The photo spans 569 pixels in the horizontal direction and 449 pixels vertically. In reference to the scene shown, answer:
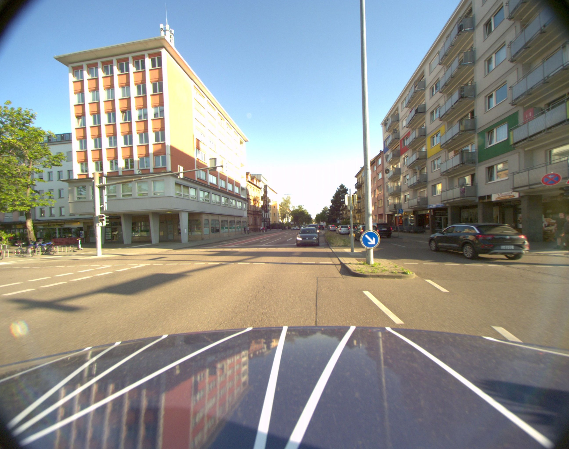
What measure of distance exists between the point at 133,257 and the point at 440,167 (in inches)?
1131

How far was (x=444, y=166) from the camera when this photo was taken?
1965 cm

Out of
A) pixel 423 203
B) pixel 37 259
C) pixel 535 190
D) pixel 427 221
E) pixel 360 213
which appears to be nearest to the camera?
pixel 535 190

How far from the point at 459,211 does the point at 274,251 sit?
19.6 m

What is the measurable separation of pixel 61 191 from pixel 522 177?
55858mm

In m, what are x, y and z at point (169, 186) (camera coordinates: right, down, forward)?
(-12.87, -4.47, 22.13)

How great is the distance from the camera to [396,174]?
31518mm

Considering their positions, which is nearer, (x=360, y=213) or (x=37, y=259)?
(x=37, y=259)

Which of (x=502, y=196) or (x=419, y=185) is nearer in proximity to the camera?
(x=502, y=196)

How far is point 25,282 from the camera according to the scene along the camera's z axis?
7.31 meters

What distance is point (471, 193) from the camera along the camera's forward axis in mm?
16829

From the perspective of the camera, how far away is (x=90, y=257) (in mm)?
15283

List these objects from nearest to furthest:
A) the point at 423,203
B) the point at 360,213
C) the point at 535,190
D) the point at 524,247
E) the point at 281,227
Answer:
the point at 524,247 → the point at 535,190 → the point at 423,203 → the point at 360,213 → the point at 281,227

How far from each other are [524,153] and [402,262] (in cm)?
1285

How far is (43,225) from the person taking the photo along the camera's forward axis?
33443mm

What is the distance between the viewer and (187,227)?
25321mm

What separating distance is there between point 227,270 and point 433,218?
25741mm

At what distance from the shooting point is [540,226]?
12.9 meters

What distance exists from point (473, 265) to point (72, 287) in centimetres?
1452

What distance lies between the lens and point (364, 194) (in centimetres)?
5553

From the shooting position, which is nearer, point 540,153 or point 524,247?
point 524,247

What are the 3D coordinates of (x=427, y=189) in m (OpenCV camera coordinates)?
(17.84, -4.75, 25.20)

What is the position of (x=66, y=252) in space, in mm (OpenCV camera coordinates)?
(-21095, 2436, 19215)
